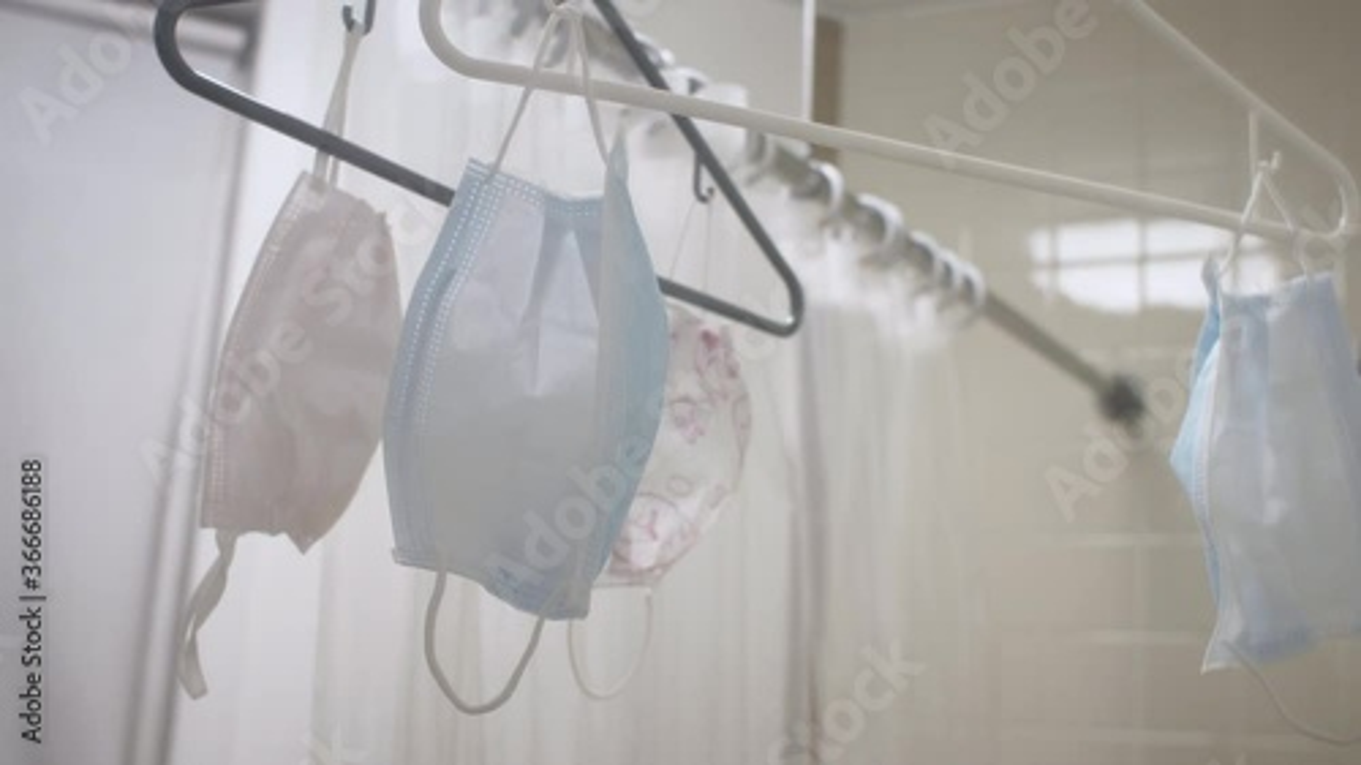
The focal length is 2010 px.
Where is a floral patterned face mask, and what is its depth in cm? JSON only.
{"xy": [681, 469], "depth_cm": 116.5}
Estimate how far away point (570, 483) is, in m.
0.892
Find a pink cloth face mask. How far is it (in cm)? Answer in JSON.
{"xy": [300, 379], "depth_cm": 95.3}
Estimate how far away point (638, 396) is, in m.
0.916
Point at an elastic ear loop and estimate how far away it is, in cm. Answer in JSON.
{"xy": [202, 613], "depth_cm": 91.8}
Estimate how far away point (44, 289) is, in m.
1.069
